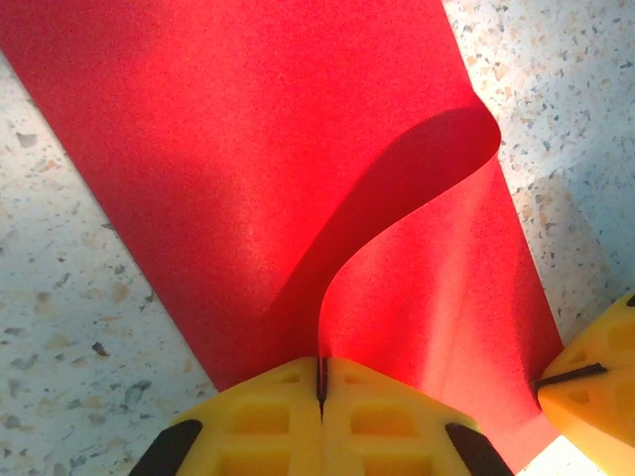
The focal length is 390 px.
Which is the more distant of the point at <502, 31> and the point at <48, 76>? the point at <502, 31>
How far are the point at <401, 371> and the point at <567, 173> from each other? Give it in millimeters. 79 mm
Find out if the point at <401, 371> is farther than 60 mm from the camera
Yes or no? yes
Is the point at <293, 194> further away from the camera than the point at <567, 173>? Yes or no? no
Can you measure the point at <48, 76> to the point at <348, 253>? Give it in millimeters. 71 mm
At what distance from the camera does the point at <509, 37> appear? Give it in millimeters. 106 mm
